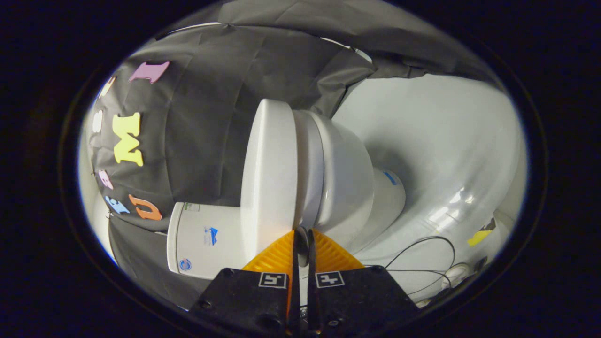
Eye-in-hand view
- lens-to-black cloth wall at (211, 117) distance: 67.9 centimetres
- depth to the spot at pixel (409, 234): 33.1 centimetres
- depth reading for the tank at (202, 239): 36.5 centimetres
